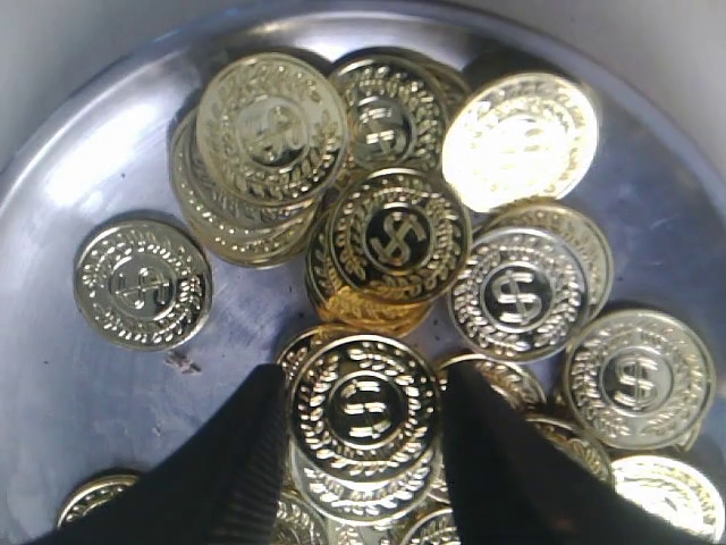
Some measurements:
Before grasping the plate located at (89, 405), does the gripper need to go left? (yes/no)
Yes.
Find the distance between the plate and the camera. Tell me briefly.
About 5.9 in from the camera.
